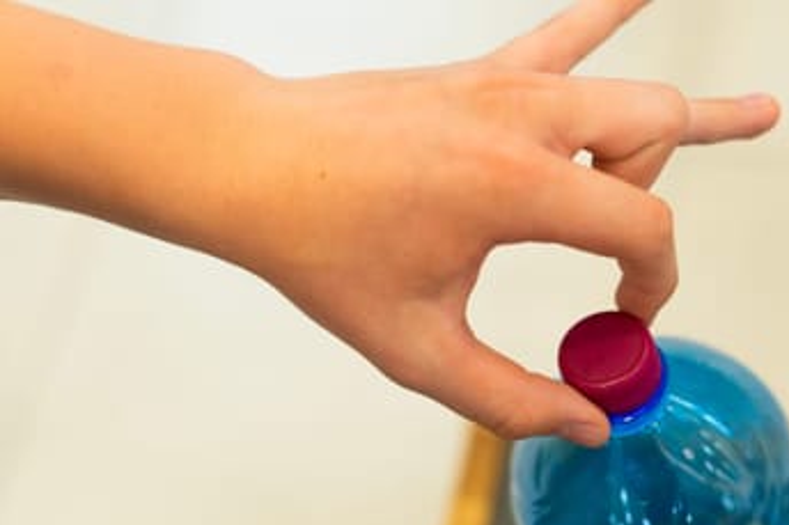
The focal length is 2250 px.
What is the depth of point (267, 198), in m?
0.64
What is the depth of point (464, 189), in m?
0.63
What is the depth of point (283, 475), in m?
0.93
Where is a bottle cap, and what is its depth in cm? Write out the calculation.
Location: (611, 361)
Edge pixels: (574, 326), (650, 397)
Size in pixels = √((650 - 574)² + (397 - 326)²) = 104 px
True size ≈ 3.1 cm
Distance from the camera = focal length · true size / size in pixels = 2250 · 3.1 / 104 = 67.1 cm
